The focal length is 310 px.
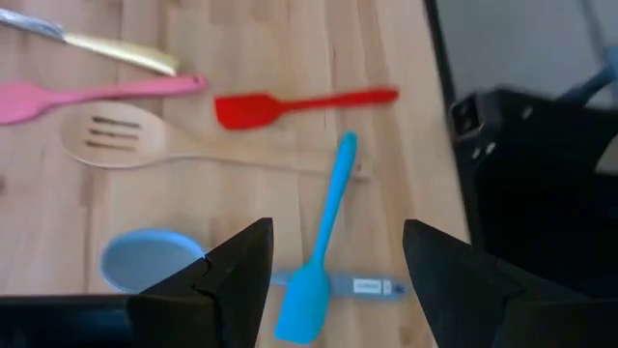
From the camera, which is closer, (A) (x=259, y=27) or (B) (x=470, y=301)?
(B) (x=470, y=301)

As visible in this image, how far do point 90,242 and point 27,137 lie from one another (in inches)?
4.38

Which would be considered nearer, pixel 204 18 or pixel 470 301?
pixel 470 301

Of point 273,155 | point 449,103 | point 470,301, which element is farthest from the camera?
point 449,103

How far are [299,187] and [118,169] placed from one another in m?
0.170

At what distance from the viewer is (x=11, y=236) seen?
256 mm

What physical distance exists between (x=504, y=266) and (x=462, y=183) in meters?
0.317

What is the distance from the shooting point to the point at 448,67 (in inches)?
15.81

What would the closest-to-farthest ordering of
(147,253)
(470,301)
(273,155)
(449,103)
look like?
(470,301), (147,253), (273,155), (449,103)

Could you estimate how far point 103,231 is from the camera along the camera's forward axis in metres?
0.271

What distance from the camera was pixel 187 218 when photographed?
0.288 m

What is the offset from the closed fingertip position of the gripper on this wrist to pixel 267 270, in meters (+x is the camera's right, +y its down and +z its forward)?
(-0.024, 0.010, -0.014)

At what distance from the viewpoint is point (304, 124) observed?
33.6 cm

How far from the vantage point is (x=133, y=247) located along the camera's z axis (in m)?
0.259

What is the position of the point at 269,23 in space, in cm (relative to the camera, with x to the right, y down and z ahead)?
(-4.8, -17.7, 35.9)

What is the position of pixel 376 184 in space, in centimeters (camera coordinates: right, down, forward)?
(6.9, 0.8, 33.7)

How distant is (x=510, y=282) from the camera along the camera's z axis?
0.063 metres

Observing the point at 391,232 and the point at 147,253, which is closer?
the point at 147,253

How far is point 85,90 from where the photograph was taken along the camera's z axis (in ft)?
0.966

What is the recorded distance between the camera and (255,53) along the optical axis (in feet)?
1.134

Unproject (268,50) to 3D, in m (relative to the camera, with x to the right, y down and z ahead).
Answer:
(-0.048, -0.141, 0.350)

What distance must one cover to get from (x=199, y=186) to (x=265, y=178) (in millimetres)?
63

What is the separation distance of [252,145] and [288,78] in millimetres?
89

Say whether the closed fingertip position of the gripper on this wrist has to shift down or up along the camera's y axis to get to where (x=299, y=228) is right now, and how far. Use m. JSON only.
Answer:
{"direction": "down", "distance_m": 0.032}

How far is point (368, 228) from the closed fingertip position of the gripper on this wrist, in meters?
0.221

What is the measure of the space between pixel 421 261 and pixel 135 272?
0.809 ft

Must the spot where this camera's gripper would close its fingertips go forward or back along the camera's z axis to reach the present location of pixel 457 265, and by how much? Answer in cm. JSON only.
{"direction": "back", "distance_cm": 3.5}
